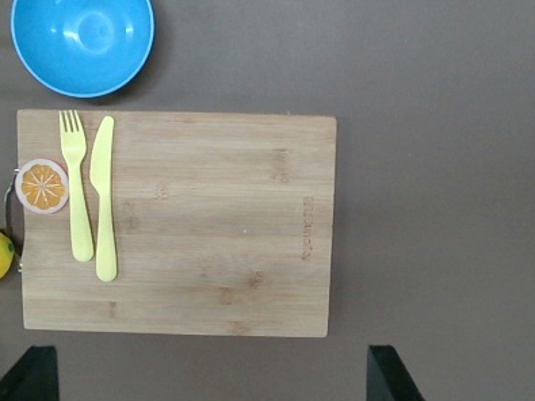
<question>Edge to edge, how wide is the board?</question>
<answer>Roughly 32.4 cm.</answer>
